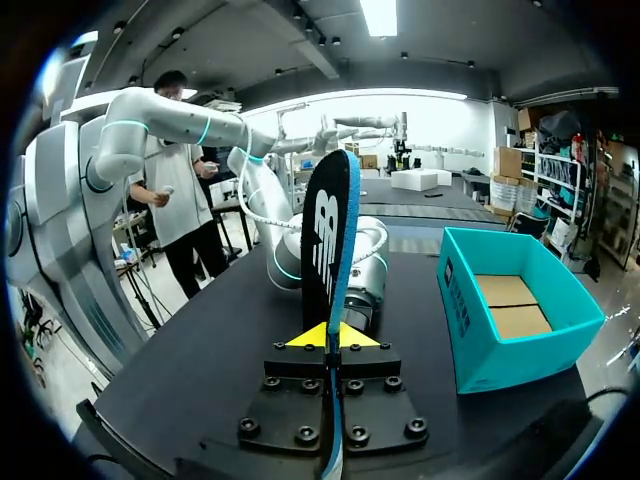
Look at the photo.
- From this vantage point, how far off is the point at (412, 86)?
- 3285 millimetres
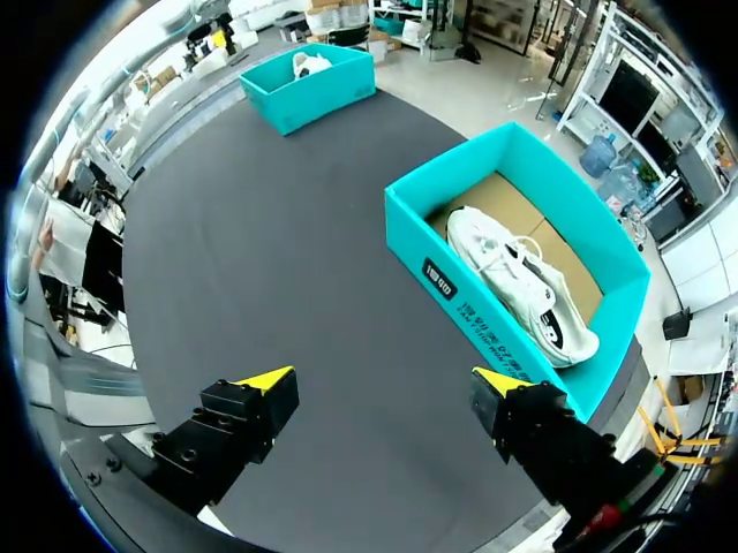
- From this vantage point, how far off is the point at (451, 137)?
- 477 millimetres
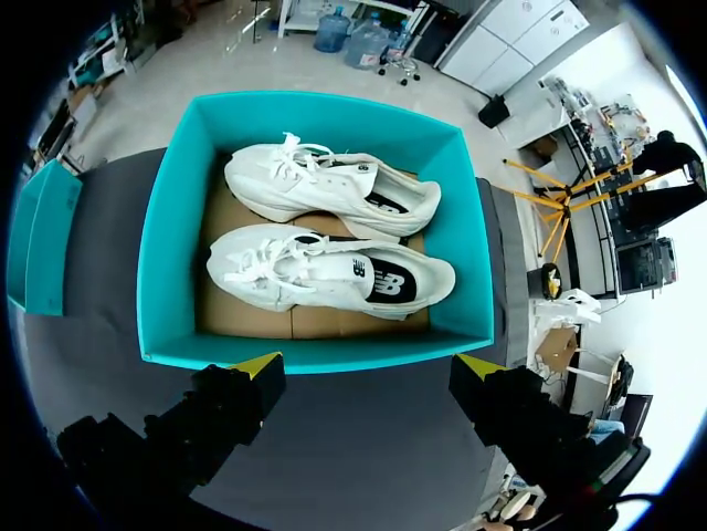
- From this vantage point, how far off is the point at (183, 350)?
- 162 millimetres
